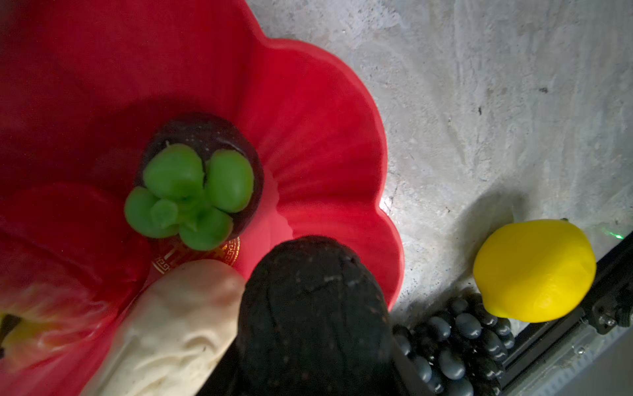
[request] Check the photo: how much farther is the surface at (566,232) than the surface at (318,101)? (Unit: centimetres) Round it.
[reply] 6
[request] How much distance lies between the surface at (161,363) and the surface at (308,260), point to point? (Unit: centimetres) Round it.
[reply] 8
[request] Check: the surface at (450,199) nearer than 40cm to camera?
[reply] Yes
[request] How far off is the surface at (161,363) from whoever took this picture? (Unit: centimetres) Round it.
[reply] 10
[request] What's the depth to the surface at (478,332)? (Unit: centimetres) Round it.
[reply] 19
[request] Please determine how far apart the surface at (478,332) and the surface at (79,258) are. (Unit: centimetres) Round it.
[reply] 27
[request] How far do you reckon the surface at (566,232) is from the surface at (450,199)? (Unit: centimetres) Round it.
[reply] 8
